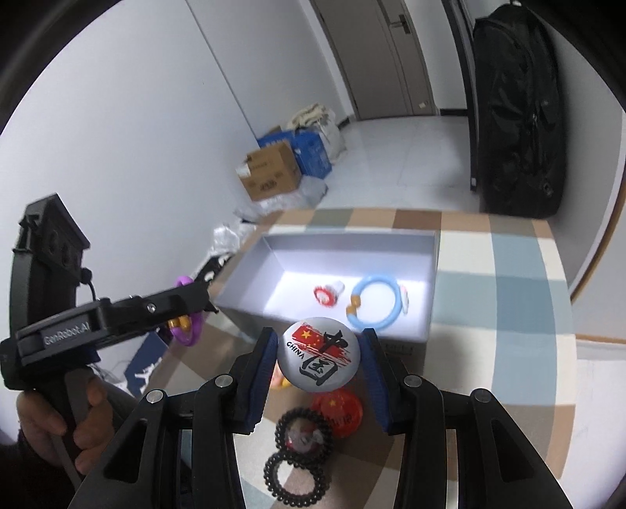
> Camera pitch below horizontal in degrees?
Approx. 39 degrees.
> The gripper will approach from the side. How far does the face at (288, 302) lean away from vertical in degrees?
Approx. 88 degrees.
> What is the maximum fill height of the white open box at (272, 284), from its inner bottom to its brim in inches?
Approx. 2.3 inches.
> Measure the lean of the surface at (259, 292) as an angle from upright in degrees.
Approx. 2 degrees.
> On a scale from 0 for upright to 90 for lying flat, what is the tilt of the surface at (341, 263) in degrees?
Approx. 4 degrees.
